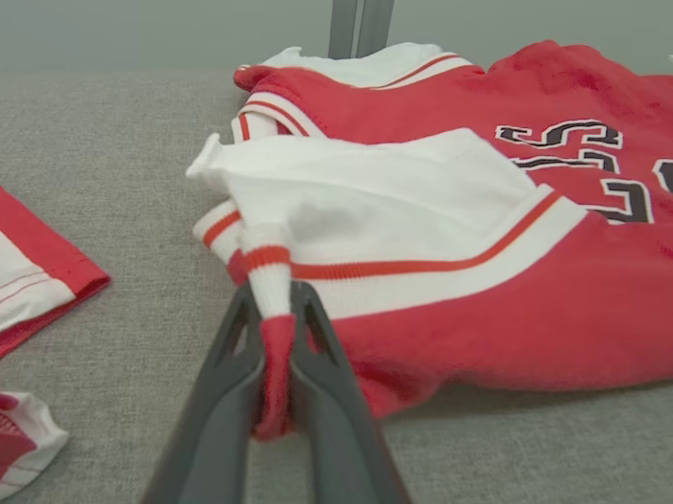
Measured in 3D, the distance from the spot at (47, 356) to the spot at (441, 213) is 15.1 centimetres.
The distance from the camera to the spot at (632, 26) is 72.2 centimetres.
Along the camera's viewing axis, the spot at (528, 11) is 67.7 centimetres out.
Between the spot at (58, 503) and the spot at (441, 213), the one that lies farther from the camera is the spot at (441, 213).
